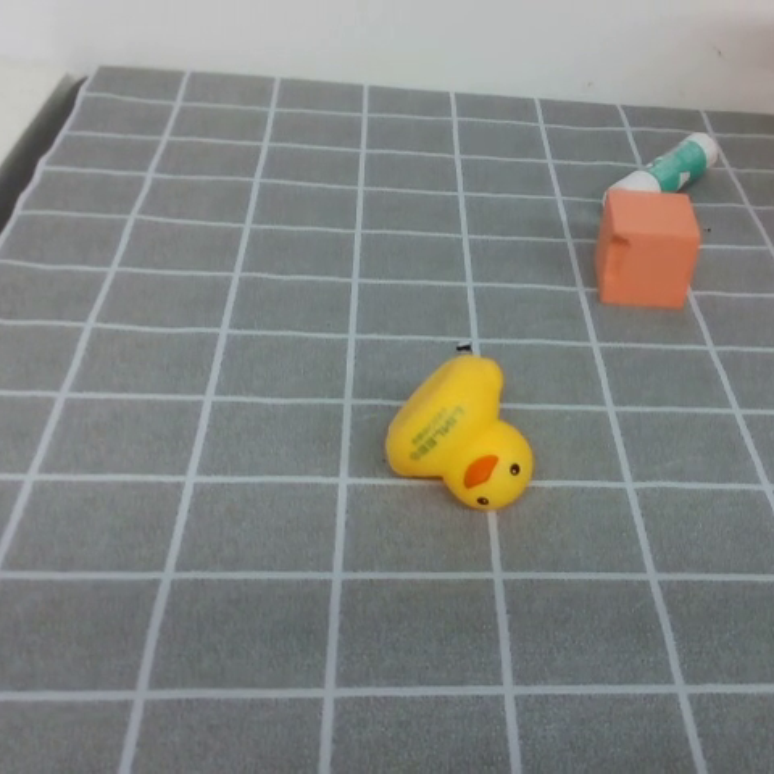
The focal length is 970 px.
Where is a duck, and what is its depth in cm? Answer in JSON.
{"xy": [449, 434], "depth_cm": 30.3}
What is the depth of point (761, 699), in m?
0.278
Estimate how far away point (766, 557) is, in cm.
31.8
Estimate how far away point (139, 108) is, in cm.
52.3
